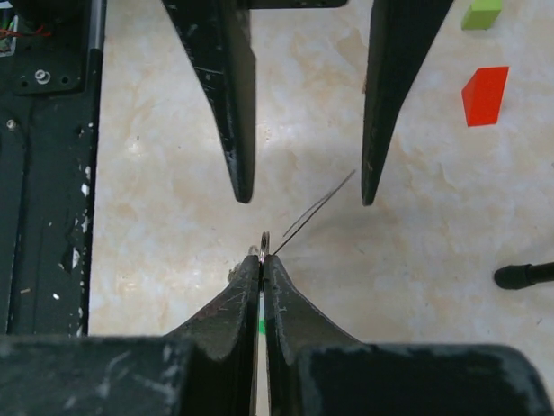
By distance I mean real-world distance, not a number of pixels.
d(point (382,191), point (200,16)): 10.0 inches
d(point (260,371), point (379,94)): 3.3 inches
d(point (184,180), point (301,273)): 5.2 inches
closer: point (184,180) or point (371,131): point (371,131)
which farther point (379,94) or point (260,371): point (379,94)
camera range to point (382,191): 13.0 inches
